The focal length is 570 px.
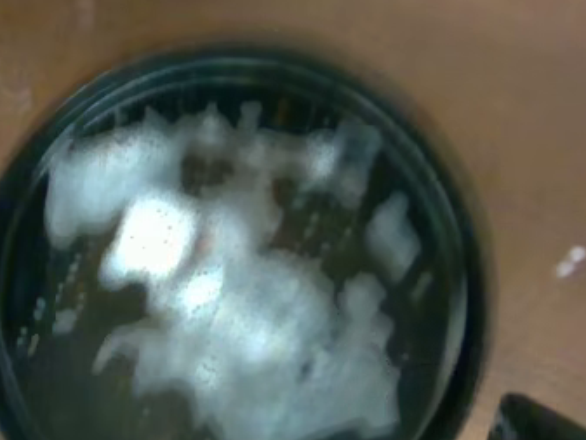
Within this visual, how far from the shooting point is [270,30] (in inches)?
17.34

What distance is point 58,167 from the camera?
41.6cm

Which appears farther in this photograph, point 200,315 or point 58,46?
point 58,46

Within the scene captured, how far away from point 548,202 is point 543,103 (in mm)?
73

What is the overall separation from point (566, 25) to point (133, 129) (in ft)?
1.077

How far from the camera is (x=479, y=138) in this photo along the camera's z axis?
421 millimetres

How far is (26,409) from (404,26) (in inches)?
15.54

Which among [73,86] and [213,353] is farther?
[73,86]

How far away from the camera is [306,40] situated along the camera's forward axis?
1.436ft

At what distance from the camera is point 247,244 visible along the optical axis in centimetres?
40.3

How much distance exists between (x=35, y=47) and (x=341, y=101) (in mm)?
254

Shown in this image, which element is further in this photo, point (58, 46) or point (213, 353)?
point (58, 46)

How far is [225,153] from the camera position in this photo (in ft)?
1.367

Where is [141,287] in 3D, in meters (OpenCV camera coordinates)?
(-0.110, 0.049, 0.397)

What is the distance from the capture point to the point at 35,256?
1.320ft

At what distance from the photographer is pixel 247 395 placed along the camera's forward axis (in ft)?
1.257

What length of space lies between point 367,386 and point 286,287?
0.276 ft

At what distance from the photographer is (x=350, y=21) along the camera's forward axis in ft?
1.445

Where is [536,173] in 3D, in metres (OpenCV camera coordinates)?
(0.167, -0.033, 0.416)

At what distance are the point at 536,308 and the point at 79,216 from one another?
0.326 metres

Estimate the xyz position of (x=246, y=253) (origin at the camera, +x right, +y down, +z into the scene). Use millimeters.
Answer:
(-35, 23, 402)
